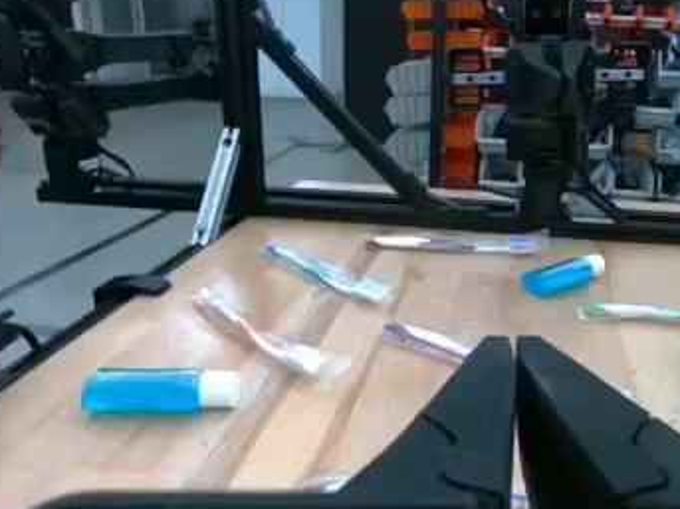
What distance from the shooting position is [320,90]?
29.18 inches

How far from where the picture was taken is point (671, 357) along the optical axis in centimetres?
45.3

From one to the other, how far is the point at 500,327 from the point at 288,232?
31.6 cm

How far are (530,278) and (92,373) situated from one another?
36.4 centimetres

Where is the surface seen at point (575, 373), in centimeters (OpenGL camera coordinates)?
(3.2, -1.6, -8.4)

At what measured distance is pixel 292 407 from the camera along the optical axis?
421mm

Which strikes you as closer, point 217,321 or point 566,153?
point 217,321

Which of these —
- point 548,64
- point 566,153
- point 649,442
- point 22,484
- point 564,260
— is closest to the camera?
point 649,442

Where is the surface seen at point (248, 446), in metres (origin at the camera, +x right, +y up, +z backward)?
(-0.050, -0.111, -0.384)

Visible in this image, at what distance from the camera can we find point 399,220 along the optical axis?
2.507 ft

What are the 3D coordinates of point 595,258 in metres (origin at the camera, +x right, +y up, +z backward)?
(0.247, -0.004, -0.590)

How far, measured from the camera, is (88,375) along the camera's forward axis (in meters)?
0.472

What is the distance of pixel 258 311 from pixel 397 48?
4050 mm

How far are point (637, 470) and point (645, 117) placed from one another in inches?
90.86

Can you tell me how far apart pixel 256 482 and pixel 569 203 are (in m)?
0.529

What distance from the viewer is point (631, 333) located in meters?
0.490

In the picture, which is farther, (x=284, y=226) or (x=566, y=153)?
(x=284, y=226)

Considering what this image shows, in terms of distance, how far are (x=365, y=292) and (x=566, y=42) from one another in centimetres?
28.0

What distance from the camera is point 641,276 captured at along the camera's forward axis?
59.9cm

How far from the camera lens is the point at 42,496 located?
14.02 inches

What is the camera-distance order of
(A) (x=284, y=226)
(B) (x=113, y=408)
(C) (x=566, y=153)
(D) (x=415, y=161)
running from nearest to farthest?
(B) (x=113, y=408) → (C) (x=566, y=153) → (A) (x=284, y=226) → (D) (x=415, y=161)

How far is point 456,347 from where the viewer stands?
47.3 cm
